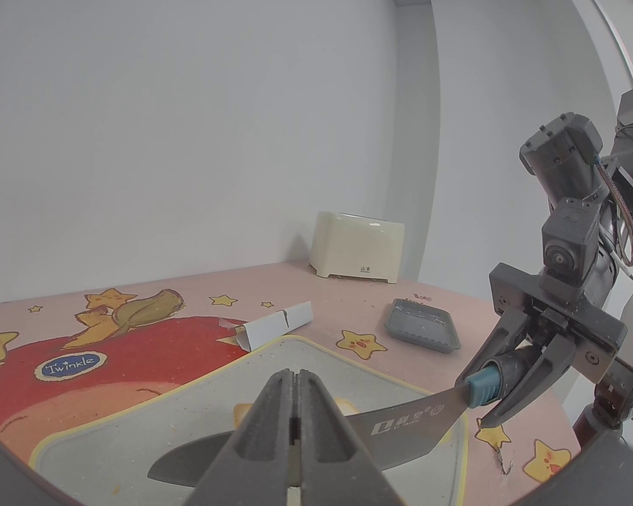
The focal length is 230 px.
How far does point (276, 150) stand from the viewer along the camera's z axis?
529 millimetres

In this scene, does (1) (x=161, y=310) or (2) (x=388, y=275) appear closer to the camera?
(1) (x=161, y=310)

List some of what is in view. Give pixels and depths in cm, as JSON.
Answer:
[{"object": "dark plate", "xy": [420, 322], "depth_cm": 34.2}]

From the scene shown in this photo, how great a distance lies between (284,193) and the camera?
0.590m

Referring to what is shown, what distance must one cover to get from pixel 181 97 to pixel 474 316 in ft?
2.304

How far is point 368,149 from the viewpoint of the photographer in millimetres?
963

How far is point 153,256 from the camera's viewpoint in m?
0.320

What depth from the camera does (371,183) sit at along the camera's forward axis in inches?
41.37

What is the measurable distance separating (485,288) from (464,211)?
16.37 inches

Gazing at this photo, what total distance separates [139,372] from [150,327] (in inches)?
3.09

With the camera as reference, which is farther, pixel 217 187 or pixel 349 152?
pixel 349 152

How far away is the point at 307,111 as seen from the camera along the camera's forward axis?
593 millimetres

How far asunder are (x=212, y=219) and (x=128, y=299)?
8.81 inches

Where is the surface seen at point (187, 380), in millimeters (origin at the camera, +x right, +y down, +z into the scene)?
(-101, 104, 145)

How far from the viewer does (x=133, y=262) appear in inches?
11.42

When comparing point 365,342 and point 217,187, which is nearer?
point 365,342

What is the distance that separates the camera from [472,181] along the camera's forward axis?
97.8cm

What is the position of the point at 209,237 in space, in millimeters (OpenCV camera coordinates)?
(-213, -33, 418)
